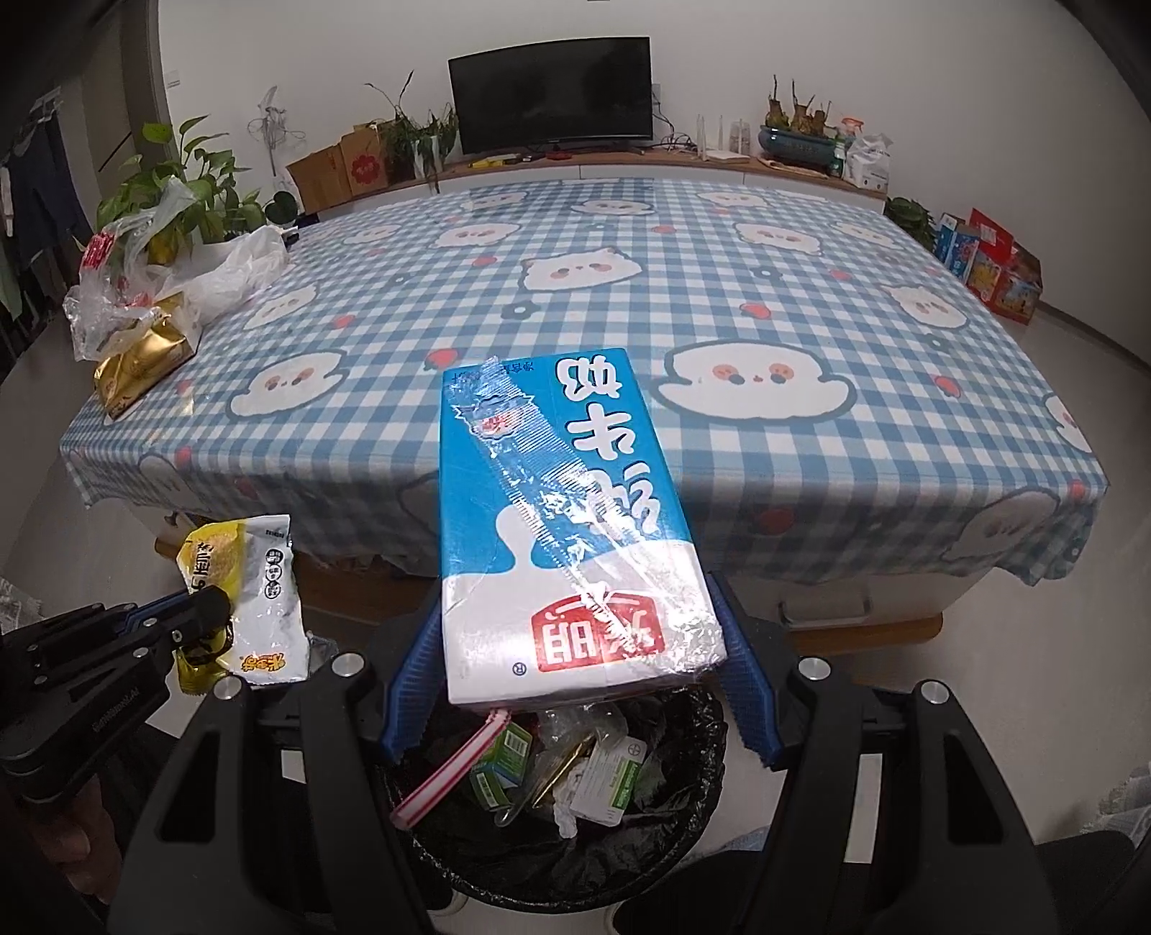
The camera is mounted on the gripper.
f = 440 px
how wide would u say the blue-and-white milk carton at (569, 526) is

Probably around 6.3 cm.

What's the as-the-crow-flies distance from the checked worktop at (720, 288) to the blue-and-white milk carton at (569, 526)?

About 28.5 cm.

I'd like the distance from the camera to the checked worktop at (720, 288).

I'd say 32.1 cm.

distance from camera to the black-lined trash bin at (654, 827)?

I'd say 28.8 cm.

